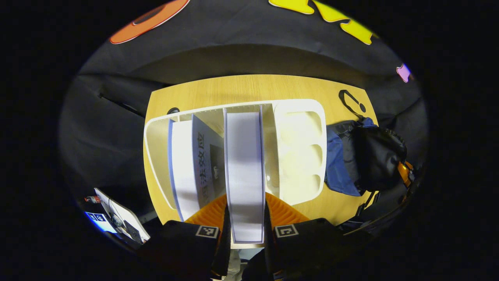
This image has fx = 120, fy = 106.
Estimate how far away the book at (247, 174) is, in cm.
11.1
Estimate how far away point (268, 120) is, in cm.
21.6
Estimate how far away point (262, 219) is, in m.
0.104
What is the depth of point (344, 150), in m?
0.343
